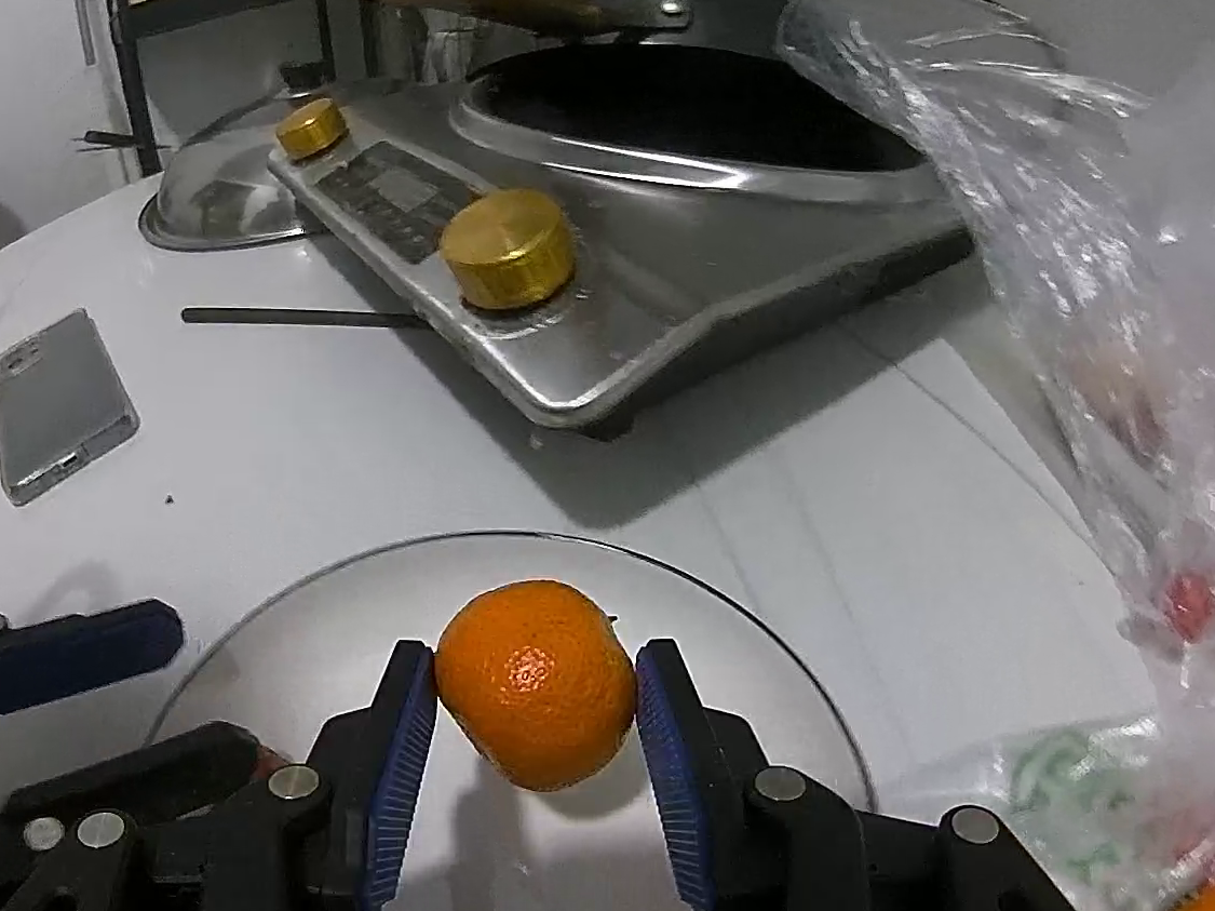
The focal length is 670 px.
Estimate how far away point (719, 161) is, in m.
0.24
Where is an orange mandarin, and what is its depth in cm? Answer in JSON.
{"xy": [539, 684], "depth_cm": 10.8}
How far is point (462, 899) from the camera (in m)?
0.14
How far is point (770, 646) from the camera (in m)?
0.16
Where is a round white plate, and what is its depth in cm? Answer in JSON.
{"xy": [760, 641], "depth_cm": 15.9}
